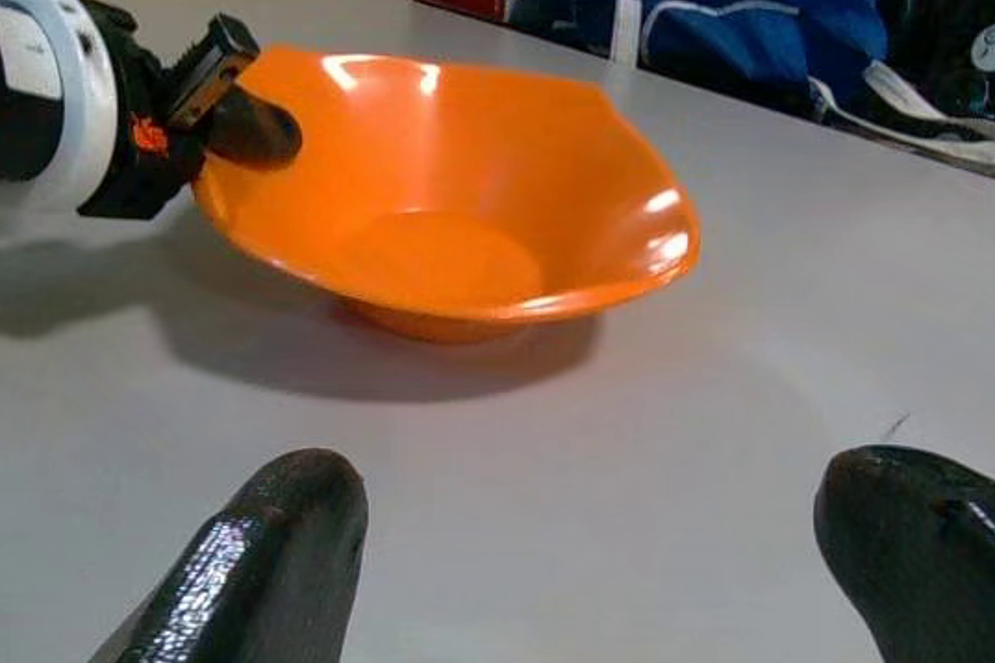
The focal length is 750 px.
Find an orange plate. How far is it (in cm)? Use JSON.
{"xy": [475, 204], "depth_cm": 36.2}
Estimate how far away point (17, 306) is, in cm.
27.4
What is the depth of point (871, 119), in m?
0.720
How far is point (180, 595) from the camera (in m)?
0.064
